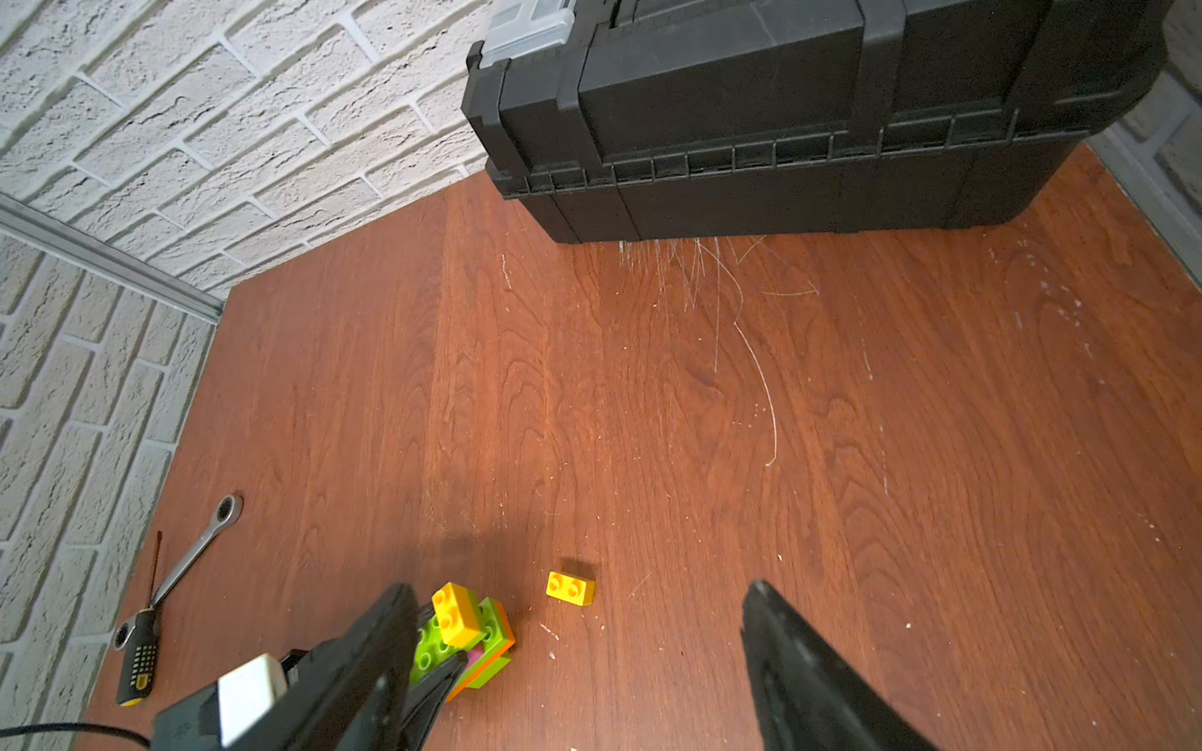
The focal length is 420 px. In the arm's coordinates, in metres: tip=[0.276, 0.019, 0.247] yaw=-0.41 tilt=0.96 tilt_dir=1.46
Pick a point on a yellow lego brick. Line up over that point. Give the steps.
Yellow lego brick: at (573, 590)
Spot straight below the gripper: (715, 588)
Error right in the image ≈ -0.104 m
Error up in the image ≈ -0.002 m
Image right, in the arm's axes = (cos(yaw), sin(yaw)) = (cos(-0.41), sin(-0.41)) = (0.917, -0.399)
Image up, in the arm's axes = (-sin(yaw), cos(yaw)) = (0.399, 0.917)
Move = error right × image right + error up × image up = -0.104 × (0.917, -0.399) + (-0.002) × (0.399, 0.917) = (-0.096, 0.040) m
Target = tip + move = (0.276, 0.019) + (-0.096, 0.040) = (0.180, 0.059) m
Distance to move = √((-0.096)² + 0.040²) = 0.104 m
Lined up already (within 0.02 m)? 0.104 ≥ 0.02, so no
